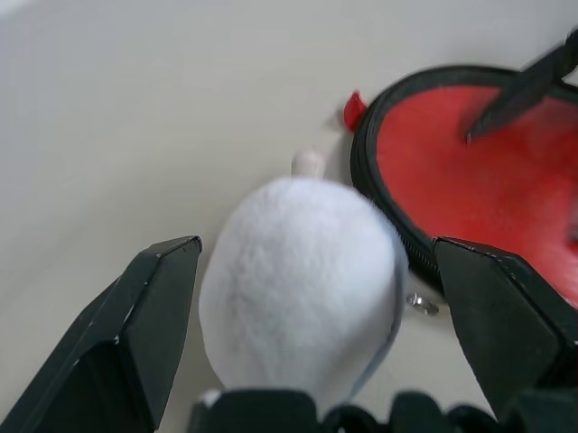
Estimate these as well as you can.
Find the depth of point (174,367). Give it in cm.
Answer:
7.8 centimeters
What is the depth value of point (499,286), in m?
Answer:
0.073 meters
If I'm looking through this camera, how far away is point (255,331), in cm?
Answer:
9.1 centimeters
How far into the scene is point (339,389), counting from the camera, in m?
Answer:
0.095 meters
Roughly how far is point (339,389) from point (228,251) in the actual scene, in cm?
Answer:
4.9 centimeters
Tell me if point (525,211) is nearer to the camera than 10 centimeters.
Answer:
no
